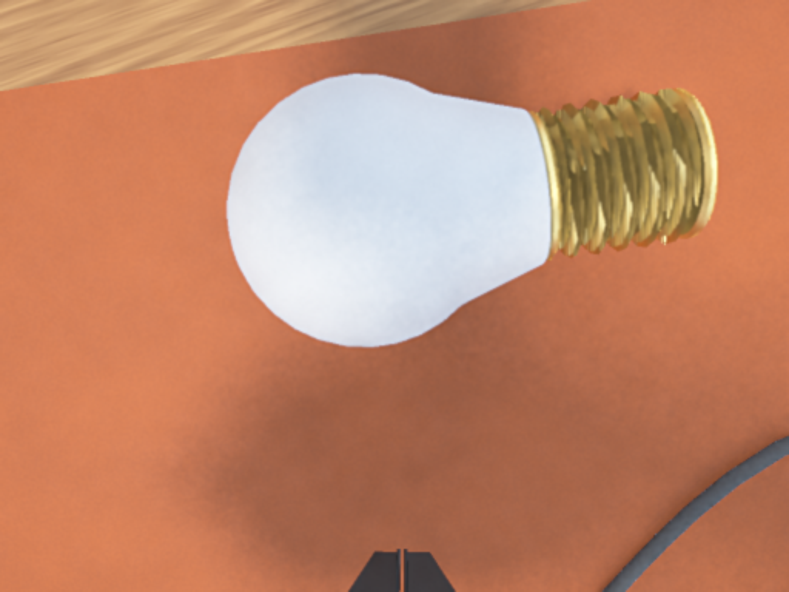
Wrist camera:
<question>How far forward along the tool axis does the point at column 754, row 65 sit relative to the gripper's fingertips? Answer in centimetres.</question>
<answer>1.3</answer>
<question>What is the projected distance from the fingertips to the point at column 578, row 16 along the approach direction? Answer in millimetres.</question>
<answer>13</answer>
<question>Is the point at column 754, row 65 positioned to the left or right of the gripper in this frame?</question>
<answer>right</answer>
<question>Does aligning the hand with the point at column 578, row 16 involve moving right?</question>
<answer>Yes</answer>
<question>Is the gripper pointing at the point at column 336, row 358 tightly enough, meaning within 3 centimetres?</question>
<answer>No</answer>
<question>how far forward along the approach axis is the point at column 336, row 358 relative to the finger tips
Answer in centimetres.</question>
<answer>1.2</answer>
